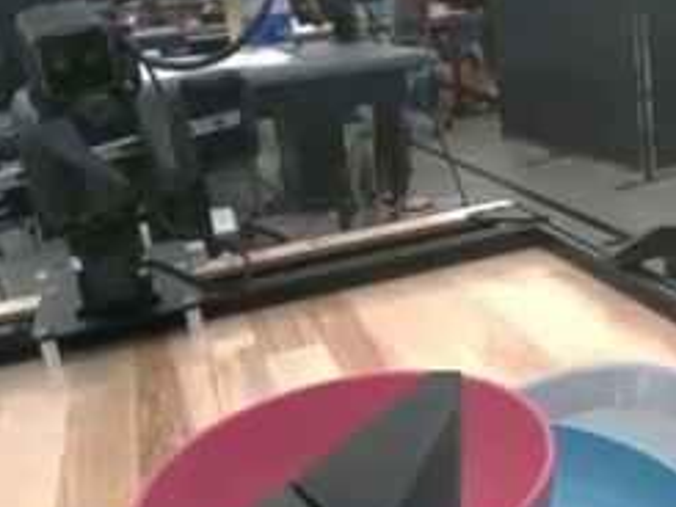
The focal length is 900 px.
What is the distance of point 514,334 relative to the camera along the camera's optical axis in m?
0.628

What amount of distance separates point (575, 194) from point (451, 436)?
413.3 centimetres

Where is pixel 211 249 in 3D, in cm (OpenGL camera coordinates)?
(-11.4, 0.4, -87.4)

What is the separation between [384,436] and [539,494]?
21.2cm

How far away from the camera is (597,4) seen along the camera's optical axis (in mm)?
4139

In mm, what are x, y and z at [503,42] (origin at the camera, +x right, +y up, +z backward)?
(943, 1198, -4996)

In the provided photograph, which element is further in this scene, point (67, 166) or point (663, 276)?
point (663, 276)

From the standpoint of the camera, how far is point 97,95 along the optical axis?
0.580m

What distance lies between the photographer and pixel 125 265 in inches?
29.15

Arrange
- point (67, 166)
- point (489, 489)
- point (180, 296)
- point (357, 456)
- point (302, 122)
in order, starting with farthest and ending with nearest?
point (302, 122) → point (180, 296) → point (67, 166) → point (489, 489) → point (357, 456)

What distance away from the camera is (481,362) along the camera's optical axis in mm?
591

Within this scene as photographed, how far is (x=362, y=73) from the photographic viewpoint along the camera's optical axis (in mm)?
1300

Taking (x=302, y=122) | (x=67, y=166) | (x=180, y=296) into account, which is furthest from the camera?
(x=302, y=122)

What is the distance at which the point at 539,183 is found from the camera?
4318mm

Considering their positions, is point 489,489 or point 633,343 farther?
point 633,343

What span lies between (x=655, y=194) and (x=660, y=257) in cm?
340.8

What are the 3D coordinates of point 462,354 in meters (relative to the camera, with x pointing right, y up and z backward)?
(0.087, -0.069, -0.612)

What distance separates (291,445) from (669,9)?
404.9 centimetres

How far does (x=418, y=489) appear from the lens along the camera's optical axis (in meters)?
0.077

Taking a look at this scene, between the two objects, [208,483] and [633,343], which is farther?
[633,343]

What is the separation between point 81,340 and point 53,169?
22.6 cm

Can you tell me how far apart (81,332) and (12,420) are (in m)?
0.107

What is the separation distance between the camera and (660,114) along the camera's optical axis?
4.069 m
